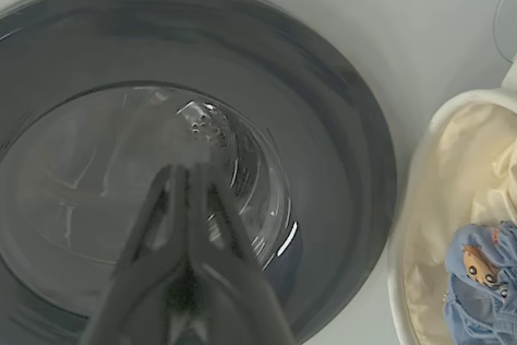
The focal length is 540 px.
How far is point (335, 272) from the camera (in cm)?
53.2
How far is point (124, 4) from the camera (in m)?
0.392
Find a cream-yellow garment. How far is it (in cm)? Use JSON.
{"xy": [512, 187], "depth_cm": 46.0}
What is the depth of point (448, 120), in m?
0.469
